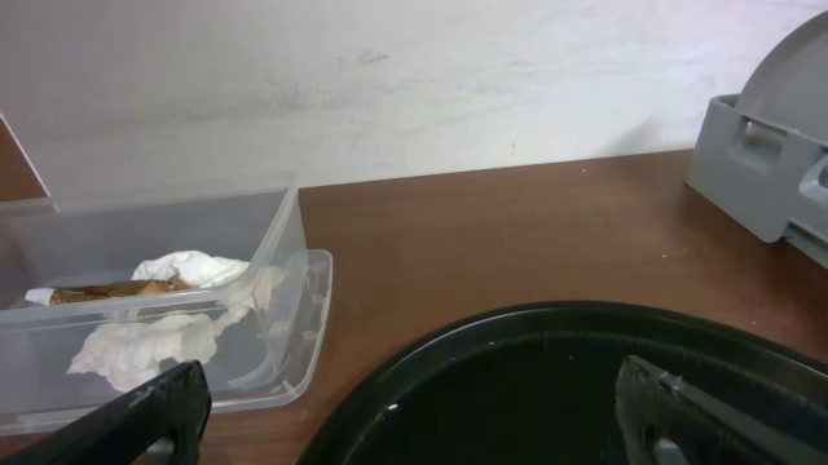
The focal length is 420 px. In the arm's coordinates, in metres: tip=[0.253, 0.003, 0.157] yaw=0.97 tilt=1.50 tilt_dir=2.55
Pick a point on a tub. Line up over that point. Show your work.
Tub: pixel (280, 258)
Where the gripper would land: below the picture
Gap right in the picture ≈ -0.111 m
Gap up in the picture ≈ 0.197 m
Picture right, in the arm's axes = (cos(yaw), sin(yaw)) = (cos(0.97), sin(0.97)) = (0.565, 0.825)
Picture up, in the arm's axes = (-sin(yaw), cos(yaw)) = (-0.825, 0.565)
Move = gap right × picture right + gap up × picture up = -0.111 × (0.565, 0.825) + 0.197 × (-0.825, 0.565) = (-0.225, 0.020) m
Target = tip + move = (0.253, 0.003) + (-0.225, 0.020) = (0.028, 0.023) m
Length of the move = √((-0.225)² + 0.020²) = 0.226 m
Lined up to begin with (within 0.02 m)? 0.226 ≥ 0.02, so no
